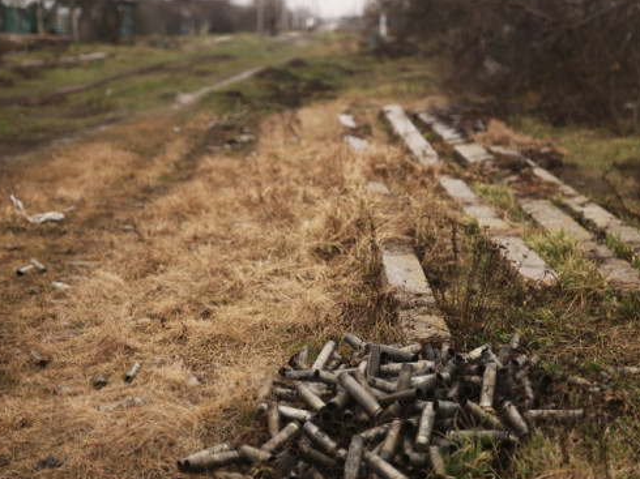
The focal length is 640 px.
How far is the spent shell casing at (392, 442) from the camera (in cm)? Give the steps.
Endpoints: (400, 420), (383, 459)
Real span ~ 18.6 cm
Apparent span = sqrt((400 - 383)**2 + (459 - 420)**2) = 43 px
Distance = focal length * real span / apparent span = 640 * 18.6 / 43 = 276.8 cm
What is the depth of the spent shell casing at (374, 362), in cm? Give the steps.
Endpoints: (375, 344), (372, 377)
Real span ~ 17.6 cm
Apparent span = sqrt((375 - 372)**2 + (377 - 344)**2) = 33 px
Distance = focal length * real span / apparent span = 640 * 17.6 / 33 = 341.3 cm
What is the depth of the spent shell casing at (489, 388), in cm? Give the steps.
Endpoints: (492, 361), (485, 409)
Real span ~ 23.3 cm
Apparent span = sqrt((492 - 485)**2 + (409 - 361)**2) = 49 px
Distance = focal length * real span / apparent span = 640 * 23.3 / 49 = 304.3 cm
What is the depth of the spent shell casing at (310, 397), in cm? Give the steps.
Endpoints: (295, 384), (321, 410)
Real span ~ 18.1 cm
Apparent span = sqrt((321 - 295)**2 + (410 - 384)**2) = 37 px
Distance = focal length * real span / apparent span = 640 * 18.1 / 37 = 313.1 cm
